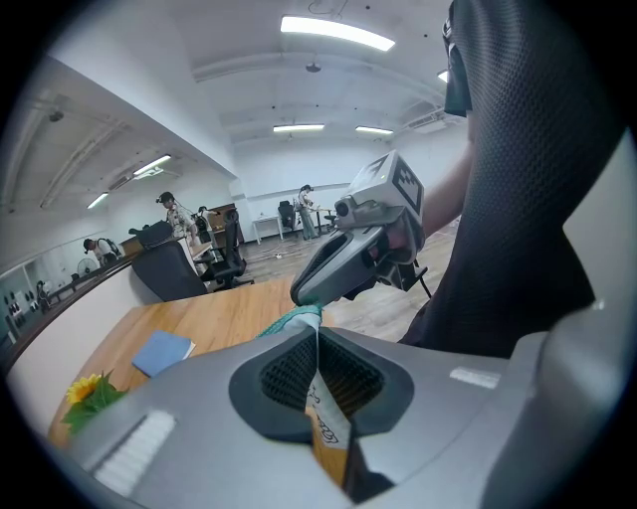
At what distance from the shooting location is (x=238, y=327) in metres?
0.39

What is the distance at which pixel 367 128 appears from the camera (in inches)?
131.37

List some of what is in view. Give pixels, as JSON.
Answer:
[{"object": "white label", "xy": [326, 429]}]

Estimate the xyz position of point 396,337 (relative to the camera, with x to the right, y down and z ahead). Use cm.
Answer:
(63.2, 67.5, 103.4)

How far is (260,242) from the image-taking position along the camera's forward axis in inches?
175.00

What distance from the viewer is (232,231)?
63.46 inches

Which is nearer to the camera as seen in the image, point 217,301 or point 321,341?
point 321,341

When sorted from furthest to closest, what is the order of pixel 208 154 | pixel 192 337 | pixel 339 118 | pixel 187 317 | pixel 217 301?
pixel 339 118
pixel 208 154
pixel 217 301
pixel 187 317
pixel 192 337

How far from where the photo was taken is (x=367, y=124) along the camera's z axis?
3421 millimetres

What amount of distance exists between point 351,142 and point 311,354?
566.5 cm

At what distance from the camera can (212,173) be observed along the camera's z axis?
11.424 ft

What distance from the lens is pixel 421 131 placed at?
321.3 cm

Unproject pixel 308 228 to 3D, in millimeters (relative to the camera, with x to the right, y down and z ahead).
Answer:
(-267, -698, 4050)

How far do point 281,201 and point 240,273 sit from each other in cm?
321.2

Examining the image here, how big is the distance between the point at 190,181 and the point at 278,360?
5.38 metres

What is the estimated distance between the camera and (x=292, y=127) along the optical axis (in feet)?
9.36

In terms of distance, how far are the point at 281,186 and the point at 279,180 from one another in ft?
0.61
